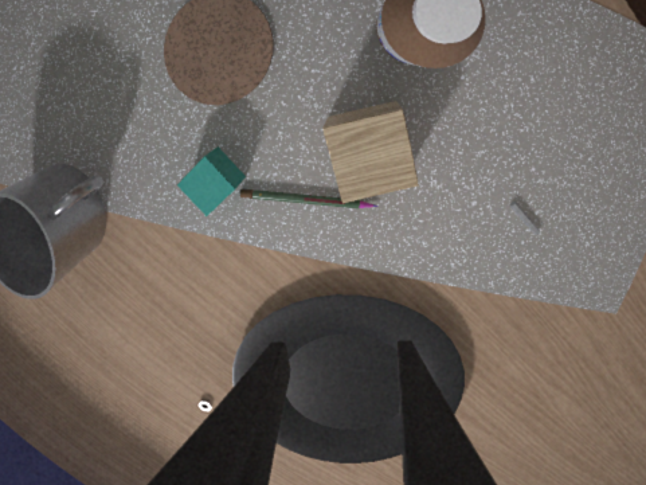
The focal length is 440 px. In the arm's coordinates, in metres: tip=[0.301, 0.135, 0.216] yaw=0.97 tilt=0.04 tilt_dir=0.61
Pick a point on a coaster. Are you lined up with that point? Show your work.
Coaster: pixel (218, 47)
Going straight down, the gripper lands at: (353, 154)
Gap right in the image ≈ -0.098 m
Gap up in the image ≈ 0.077 m
Image right, in the arm's axes = (cos(yaw), sin(yaw)) = (cos(0.97), sin(0.97)) = (0.565, 0.825)
Image up, in the arm's axes = (-sin(yaw), cos(yaw)) = (-0.825, 0.565)
Move = gap right · image right + gap up · image up = -0.098 · (0.565, 0.825) + 0.077 · (-0.825, 0.565) = (-0.119, -0.037) m
New position = tip + move = (0.301, 0.135) + (-0.119, -0.037) = (0.182, 0.098) m
Distance to move = √((-0.119)² + (-0.037)²) = 0.125 m
Lined up (within 0.02 m)? 0.125 ≥ 0.02, so no
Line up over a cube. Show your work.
Cube: pixel (371, 151)
Going straight down, the gripper lands at: (353, 154)
Gap right in the image ≈ 0.012 m
Gap up in the image ≈ 0.002 m
Image right, in the arm's axes = (cos(yaw), sin(yaw)) = (cos(0.97), sin(0.97)) = (0.565, 0.825)
Image up, in the arm's axes = (-sin(yaw), cos(yaw)) = (-0.825, 0.565)
Move = gap right · image right + gap up · image up = 0.012 · (0.565, 0.825) + 0.002 · (-0.825, 0.565) = (0.005, 0.011) m
New position = tip + move = (0.301, 0.135) + (0.005, 0.011) = (0.306, 0.146) m
Distance to move = √(0.005² + 0.011²) = 0.012 m
Already lined up (within 0.02 m)? 0.012 < 0.02, so yes
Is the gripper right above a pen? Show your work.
Pen: pixel (302, 199)
Going straight down, the gripper lands at: (353, 154)
Gap right in the image ≈ -0.042 m
Gap up in the image ≈ -0.043 m
Image right, in the arm's axes = (cos(yaw), sin(yaw)) = (cos(0.97), sin(0.97)) = (0.565, 0.825)
Image up, in the arm's axes = (-sin(yaw), cos(yaw)) = (-0.825, 0.565)
Move = gap right · image right + gap up · image up = -0.042 · (0.565, 0.825) + (-0.043) · (-0.825, 0.565) = (0.012, -0.059) m
New position = tip + move = (0.301, 0.135) + (0.012, -0.059) = (0.313, 0.076) m
Distance to move = √(0.012² + (-0.059)²) = 0.060 m
Lined up (within 0.02 m)? 0.060 ≥ 0.02, so no
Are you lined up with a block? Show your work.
Block: pixel (211, 180)
Going straight down, the gripper lands at: (353, 154)
Gap right in the image ≈ -0.104 m
Gap up in the image ≈ -0.017 m
Image right, in the arm's axes = (cos(yaw), sin(yaw)) = (cos(0.97), sin(0.97)) = (0.565, 0.825)
Image up, in the arm's axes = (-sin(yaw), cos(yaw)) = (-0.825, 0.565)
Move = gap right · image right + gap up · image up = -0.104 · (0.565, 0.825) + (-0.017) · (-0.825, 0.565) = (-0.045, -0.095) m
New position = tip + move = (0.301, 0.135) + (-0.045, -0.095) = (0.256, 0.040) m
Distance to move = √((-0.045)² + (-0.095)²) = 0.105 m
Lined up (within 0.02 m)? 0.105 ≥ 0.02, so no
